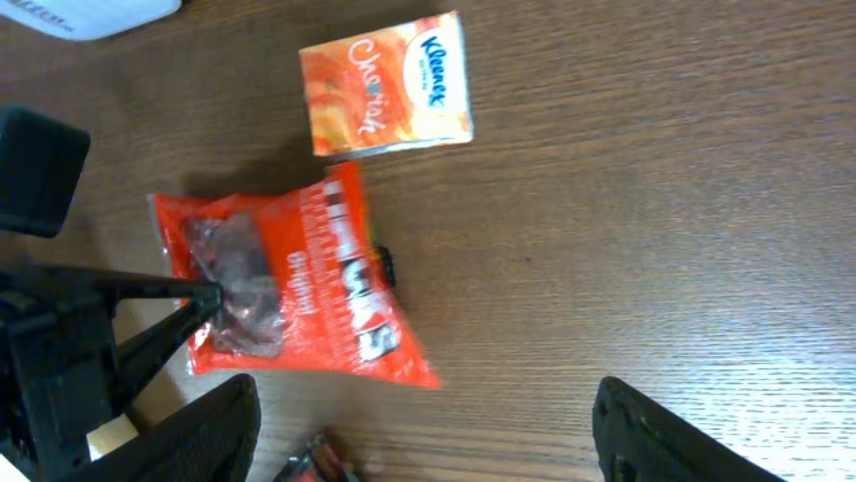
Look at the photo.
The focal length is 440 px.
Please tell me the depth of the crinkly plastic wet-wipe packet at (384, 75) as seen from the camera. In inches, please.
7.6 in from the camera.

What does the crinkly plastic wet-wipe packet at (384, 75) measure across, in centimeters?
About 5.2 cm across.

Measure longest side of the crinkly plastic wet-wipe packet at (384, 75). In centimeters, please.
Looks like 7.6 cm.

